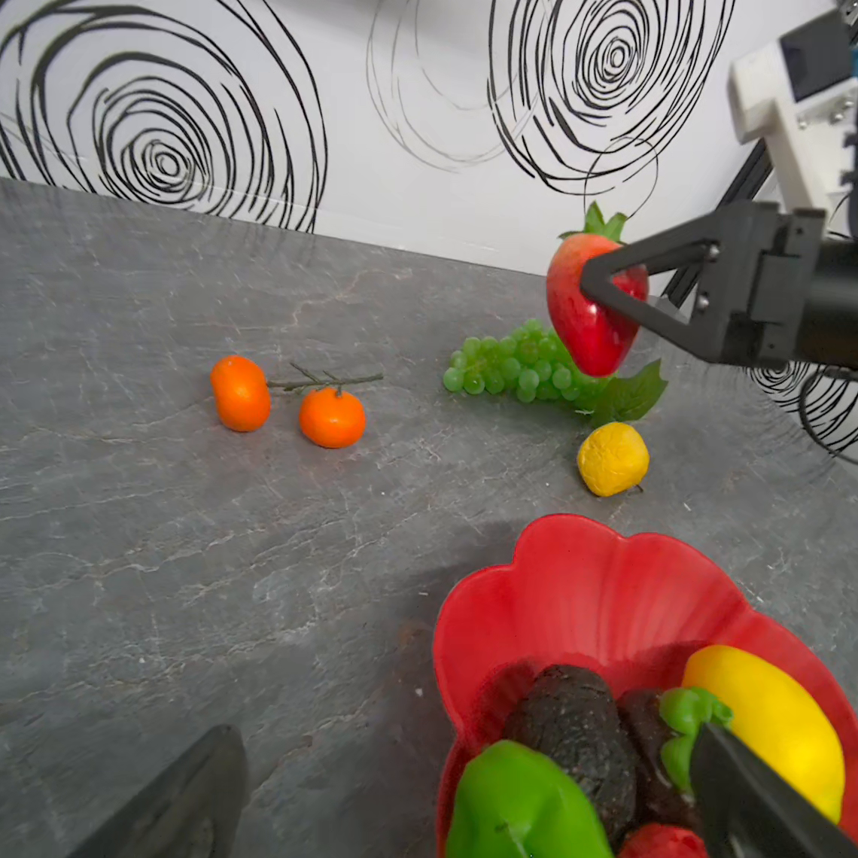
Scanning the gripper left-to-right across the camera view, does it line up with the lemon at (613,459) before or after crossing where it is now?

After.

From the camera's view, if a tape measure were pulled out from the lemon at (613,459) to reach the gripper, which way would it extend, left or right?

Left.

Would the lemon at (613,459) need a longer hook than the dark avocado at (562,719) to pull it in to the camera?

Yes.

Does the lemon at (613,459) fall short of being as far from the camera as the dark avocado at (562,719)?

No.

